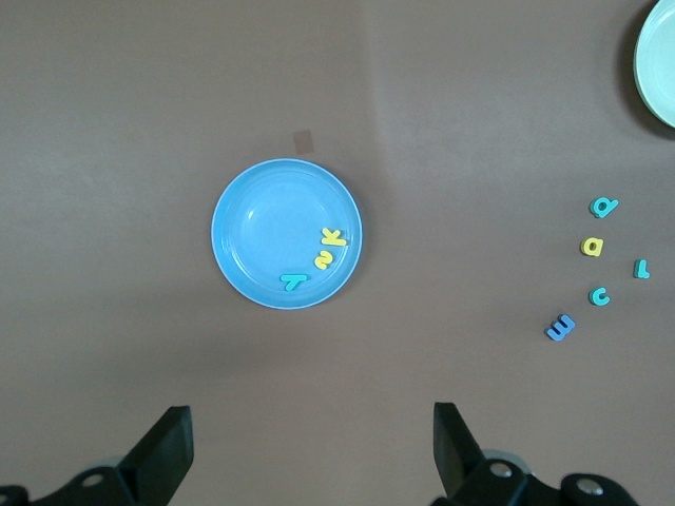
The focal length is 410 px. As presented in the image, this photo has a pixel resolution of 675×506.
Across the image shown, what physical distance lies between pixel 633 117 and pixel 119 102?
683 millimetres

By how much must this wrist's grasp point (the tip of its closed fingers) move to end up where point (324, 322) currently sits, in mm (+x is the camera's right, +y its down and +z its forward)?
(-13, 28, 411)

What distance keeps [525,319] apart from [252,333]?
38.6cm

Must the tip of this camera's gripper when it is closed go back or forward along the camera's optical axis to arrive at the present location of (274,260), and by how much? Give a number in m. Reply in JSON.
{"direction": "forward", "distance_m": 0.395}

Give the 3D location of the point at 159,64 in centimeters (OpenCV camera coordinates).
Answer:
(-23.7, -25.3, 53.0)

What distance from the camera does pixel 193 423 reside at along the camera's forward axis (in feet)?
1.948

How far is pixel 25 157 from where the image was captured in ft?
1.788

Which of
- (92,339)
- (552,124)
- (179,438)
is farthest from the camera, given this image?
(92,339)

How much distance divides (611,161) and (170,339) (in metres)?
0.656

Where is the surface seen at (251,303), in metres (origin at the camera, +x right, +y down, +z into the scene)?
(-0.125, 0.063, 0.571)

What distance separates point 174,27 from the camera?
1.722 feet

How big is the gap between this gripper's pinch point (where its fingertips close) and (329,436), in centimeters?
47.7

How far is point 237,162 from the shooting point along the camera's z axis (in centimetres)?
54.7

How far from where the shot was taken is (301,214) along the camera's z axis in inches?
21.70

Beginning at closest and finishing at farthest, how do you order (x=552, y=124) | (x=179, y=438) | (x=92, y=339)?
(x=179, y=438), (x=552, y=124), (x=92, y=339)

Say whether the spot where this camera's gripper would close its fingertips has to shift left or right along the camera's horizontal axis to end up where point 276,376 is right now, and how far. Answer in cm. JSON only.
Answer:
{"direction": "left", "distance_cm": 8.1}

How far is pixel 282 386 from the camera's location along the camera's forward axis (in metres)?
0.587

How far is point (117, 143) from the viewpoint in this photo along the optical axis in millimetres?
543

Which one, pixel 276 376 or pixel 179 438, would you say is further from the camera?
pixel 276 376

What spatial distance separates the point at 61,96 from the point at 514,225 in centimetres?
63.0

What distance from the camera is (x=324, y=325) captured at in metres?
0.575

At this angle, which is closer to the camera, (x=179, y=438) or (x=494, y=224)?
(x=179, y=438)

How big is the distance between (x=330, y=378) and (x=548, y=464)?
351mm

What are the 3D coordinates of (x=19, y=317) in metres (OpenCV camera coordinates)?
(-0.455, 0.085, 0.573)

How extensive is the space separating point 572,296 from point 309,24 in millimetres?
513

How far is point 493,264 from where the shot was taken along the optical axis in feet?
1.855
